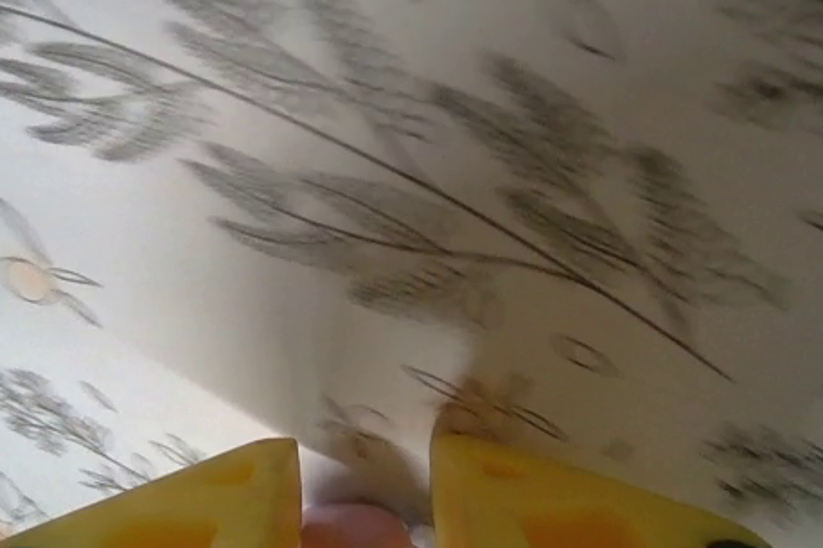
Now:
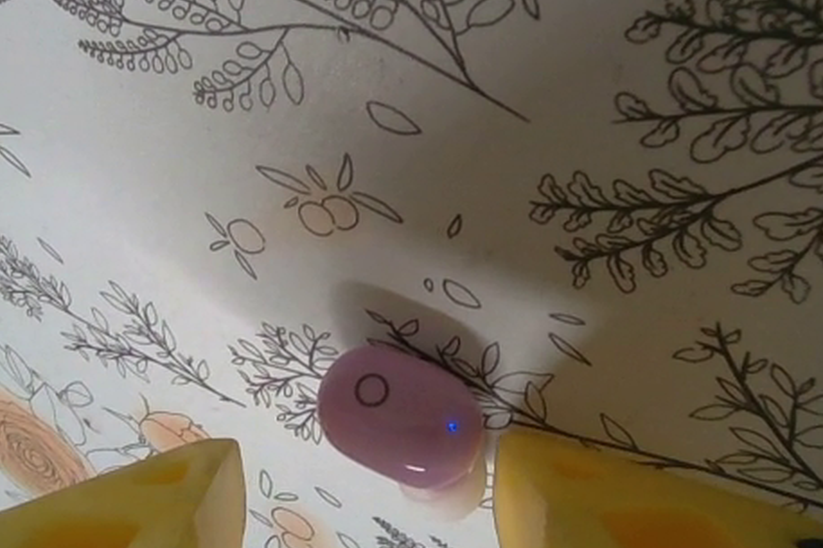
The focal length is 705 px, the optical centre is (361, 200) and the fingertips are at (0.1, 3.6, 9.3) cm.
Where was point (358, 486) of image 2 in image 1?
out of view
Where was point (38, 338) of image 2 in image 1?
[47, 471]
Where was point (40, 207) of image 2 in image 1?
[101, 356]
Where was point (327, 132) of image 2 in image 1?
[508, 354]
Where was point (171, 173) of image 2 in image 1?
[294, 355]
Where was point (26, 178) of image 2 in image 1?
[91, 327]
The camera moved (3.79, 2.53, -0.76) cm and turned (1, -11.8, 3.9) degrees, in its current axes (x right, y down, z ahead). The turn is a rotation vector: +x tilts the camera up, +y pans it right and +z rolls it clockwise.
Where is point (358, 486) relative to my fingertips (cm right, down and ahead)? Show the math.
Same point in image 1: out of view, so can't triangulate
Depth by eye ≈ 11.5 cm
Right of the camera = (x - centre x) × depth / focal length = (358 - 361) × 11.5 / 705 = 0.0 cm
Down from the camera = (y - centre y) × depth / focal length = (486 - 200) × 11.5 / 705 = 4.7 cm
Offset = (right, down, depth) - fingertips = (0.0, 4.7, 11.5) - (0.1, 3.6, 9.3) = (-0.1, 1.1, 2.2) cm
Is that point where the fingertips would close? no
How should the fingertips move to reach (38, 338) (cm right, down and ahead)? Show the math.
Same point in image 1: (47, 471)
Lens distortion: small
Without the rotation = (47, 471) rotated by (-1, 11.8, -3.9) degrees = (225, 482)
Disparity in x = 225 - 38 = 187 px
Pixels from centre = 225 - 361 = -136 px
Depth = (focal length × move right - pixels from centre × move ahead) / disparity = (705 × 3.79 - (-136) × (-0.76)) / 187 = (2671.95 - 103.36) / 187 = 2568.59 / 187 = 13.7 cm
Right of the camera = (x - centre x) × depth / focal length = (38 - 361) × 13.7 / 705 = -6.3 cm
Down from the camera = (y - centre y) × depth / focal length = (338 - 200) × 13.7 / 705 = 2.7 cm
Offset = (right, down, depth) - fingertips = (-6.3, 2.7, 13.7) - (0.1, 3.6, 9.3) = (-6.4, -0.9, 4.4) cm
Is that point where the fingertips would close? no
